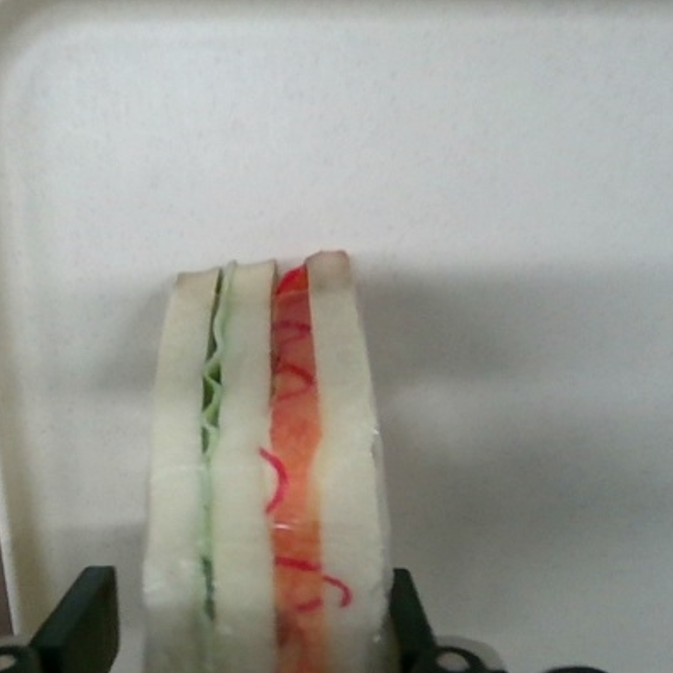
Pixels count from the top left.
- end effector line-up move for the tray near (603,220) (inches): right 4, up 4
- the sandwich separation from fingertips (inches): 2
